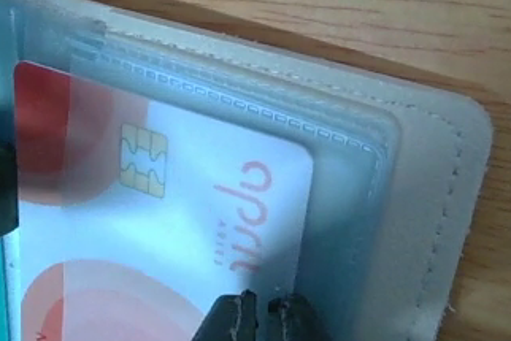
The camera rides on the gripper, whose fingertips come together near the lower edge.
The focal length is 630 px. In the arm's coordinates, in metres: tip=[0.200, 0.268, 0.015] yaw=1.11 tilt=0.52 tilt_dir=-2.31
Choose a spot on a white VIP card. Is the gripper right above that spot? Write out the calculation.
White VIP card: pixel (157, 210)
Spot straight below the gripper: (261, 327)
Error right in the picture ≈ -0.020 m
Error up in the picture ≈ 0.015 m
Picture right, in the arm's axes = (cos(yaw), sin(yaw)) = (cos(1.11), sin(1.11)) = (0.445, 0.896)
Picture up, in the arm's axes = (-sin(yaw), cos(yaw)) = (-0.896, 0.445)
Move = error right · picture right + error up · picture up = -0.020 · (0.445, 0.896) + 0.015 · (-0.896, 0.445) = (-0.022, -0.011) m
New position = tip + move = (0.200, 0.268) + (-0.022, -0.011) = (0.178, 0.257) m
Length of the move = √((-0.022)² + (-0.011)²) = 0.025 m
Lined up (within 0.02 m)? 0.025 ≥ 0.02, so no
